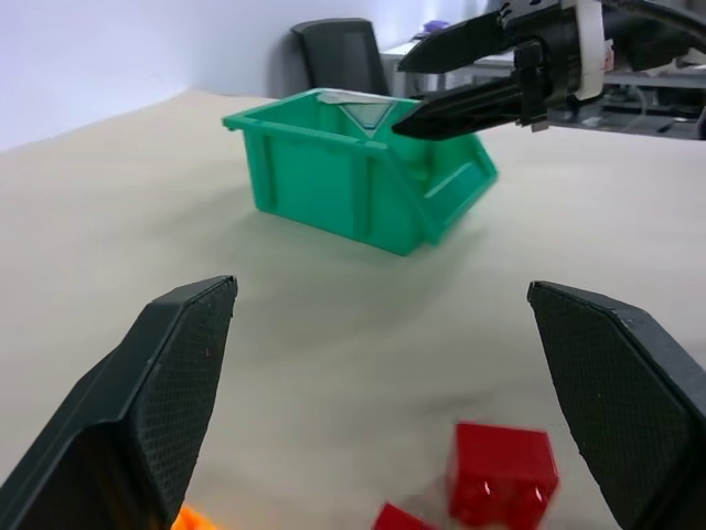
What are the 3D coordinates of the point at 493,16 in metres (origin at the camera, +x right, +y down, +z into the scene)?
(0.085, -0.151, 0.260)

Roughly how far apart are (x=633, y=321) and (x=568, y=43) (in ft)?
0.63

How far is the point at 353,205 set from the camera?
0.32 meters

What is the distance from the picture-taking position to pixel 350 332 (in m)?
0.24

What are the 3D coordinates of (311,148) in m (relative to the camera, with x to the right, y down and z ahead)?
(-0.030, -0.086, 0.316)

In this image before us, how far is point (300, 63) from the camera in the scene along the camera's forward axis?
3.209 ft

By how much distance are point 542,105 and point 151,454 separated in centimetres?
23.9

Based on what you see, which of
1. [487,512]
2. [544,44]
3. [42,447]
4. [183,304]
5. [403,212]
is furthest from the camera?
[403,212]

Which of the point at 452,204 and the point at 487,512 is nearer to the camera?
the point at 487,512

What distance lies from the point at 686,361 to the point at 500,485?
97 millimetres

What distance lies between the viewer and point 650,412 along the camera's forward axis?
0.06 metres

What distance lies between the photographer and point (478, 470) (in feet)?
0.47

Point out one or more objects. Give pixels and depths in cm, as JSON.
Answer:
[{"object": "red brick", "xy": [503, 477], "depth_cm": 14.0}]

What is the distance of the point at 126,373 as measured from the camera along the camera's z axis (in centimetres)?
6.1

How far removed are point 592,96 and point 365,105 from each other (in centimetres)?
21.1

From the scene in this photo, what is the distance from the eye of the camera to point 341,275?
0.29 meters

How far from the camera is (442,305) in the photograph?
260 mm

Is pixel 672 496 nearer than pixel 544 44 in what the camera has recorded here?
Yes
